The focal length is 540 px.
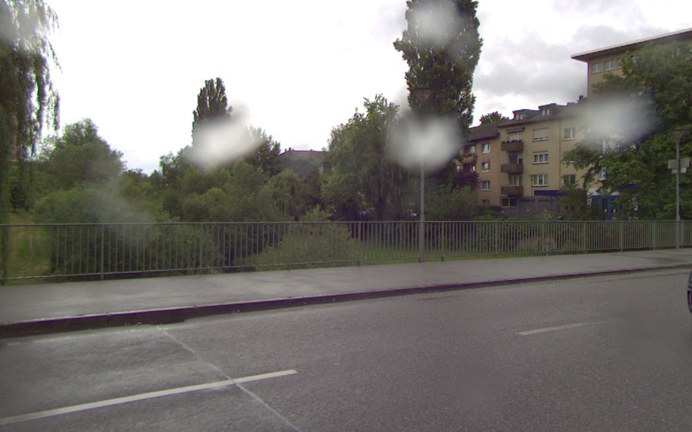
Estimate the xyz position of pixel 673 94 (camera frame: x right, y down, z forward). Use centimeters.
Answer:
(2354, -843, 3919)

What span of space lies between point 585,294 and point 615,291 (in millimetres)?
706

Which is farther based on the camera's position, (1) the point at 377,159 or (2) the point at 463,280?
(1) the point at 377,159

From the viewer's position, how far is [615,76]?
4262 cm

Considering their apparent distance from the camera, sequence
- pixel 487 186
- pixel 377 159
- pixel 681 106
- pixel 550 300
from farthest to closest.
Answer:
pixel 487 186 → pixel 377 159 → pixel 681 106 → pixel 550 300

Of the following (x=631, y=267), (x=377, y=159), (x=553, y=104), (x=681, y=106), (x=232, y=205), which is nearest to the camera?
(x=631, y=267)

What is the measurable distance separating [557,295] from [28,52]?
15.5 meters

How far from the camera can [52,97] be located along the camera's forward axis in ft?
51.1

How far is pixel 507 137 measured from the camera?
7261 centimetres

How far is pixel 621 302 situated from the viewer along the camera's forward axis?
836cm

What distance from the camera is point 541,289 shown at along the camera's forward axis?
9573 mm

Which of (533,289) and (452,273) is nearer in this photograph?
(533,289)

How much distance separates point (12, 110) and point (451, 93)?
5436 cm

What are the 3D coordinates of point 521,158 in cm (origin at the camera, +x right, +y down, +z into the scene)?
(2339, -748, 7230)

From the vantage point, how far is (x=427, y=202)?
2507 inches

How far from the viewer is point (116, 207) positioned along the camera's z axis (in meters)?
27.7

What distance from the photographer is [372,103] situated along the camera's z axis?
7412cm

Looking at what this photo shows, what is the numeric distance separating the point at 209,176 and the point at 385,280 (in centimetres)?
6482

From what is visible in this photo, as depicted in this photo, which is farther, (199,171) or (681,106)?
(199,171)

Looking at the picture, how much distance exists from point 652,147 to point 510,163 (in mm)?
30471

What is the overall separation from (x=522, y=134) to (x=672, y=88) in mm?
32922

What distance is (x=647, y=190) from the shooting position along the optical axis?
38.9m

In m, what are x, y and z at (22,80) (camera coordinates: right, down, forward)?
(-8.60, -3.48, 13.89)
